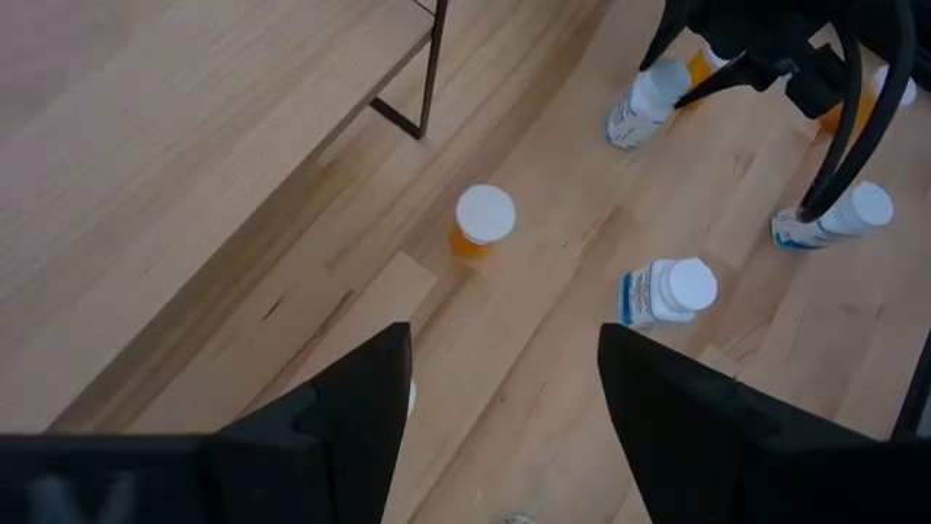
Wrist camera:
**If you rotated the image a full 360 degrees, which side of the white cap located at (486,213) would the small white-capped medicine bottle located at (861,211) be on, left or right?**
right

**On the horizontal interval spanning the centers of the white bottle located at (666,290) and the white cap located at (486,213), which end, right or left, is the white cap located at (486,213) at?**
left

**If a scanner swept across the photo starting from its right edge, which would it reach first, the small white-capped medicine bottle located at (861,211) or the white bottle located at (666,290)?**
the small white-capped medicine bottle

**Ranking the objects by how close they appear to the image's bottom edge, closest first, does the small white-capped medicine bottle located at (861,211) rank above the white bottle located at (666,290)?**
no

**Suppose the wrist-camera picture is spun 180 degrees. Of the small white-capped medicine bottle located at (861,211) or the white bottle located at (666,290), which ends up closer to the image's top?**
the white bottle

